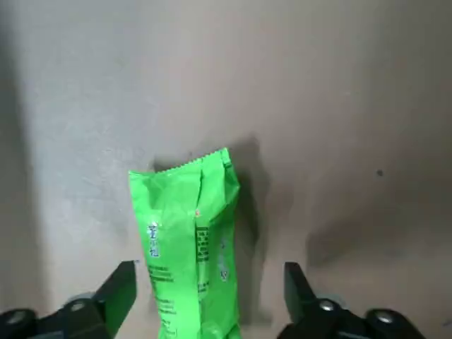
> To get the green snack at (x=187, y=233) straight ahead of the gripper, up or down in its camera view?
Up.
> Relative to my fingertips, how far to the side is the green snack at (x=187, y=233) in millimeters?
9 millimetres to the left.
